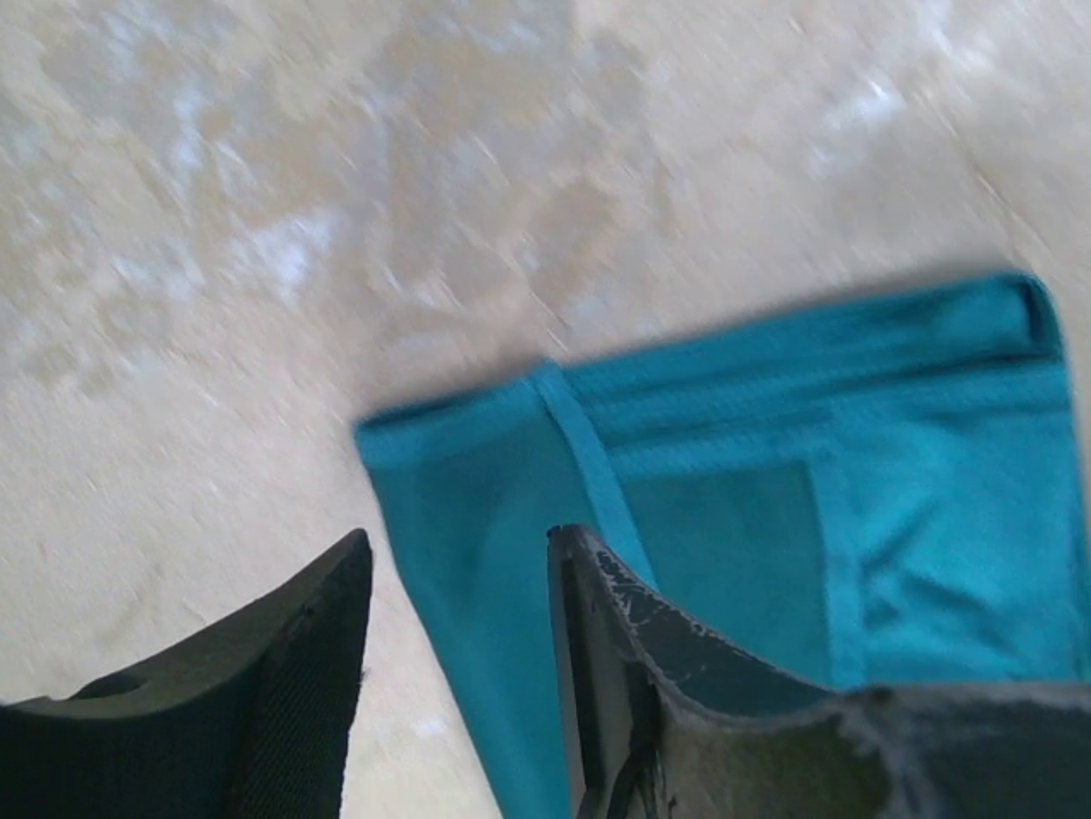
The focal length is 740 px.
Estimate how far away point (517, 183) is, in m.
0.168
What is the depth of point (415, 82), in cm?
16.2
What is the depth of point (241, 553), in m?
0.197
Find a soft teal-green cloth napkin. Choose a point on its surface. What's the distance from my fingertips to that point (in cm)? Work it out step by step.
Where the fingertips would meet: pixel (472, 541), depth ≈ 14.8 cm
Soft teal-green cloth napkin: pixel (813, 461), depth ≈ 18.3 cm
Ahead = object depth - fingertip depth = 18.3 - 14.8 = 3.5 cm
Right of the fingertips ≈ 8.4 cm
Down from the fingertips ≈ -1.4 cm
Straight-line distance = √(ahead² + right² + down²) = √(3.5² + 8.4² + (-1.4)²) = 9.2 cm
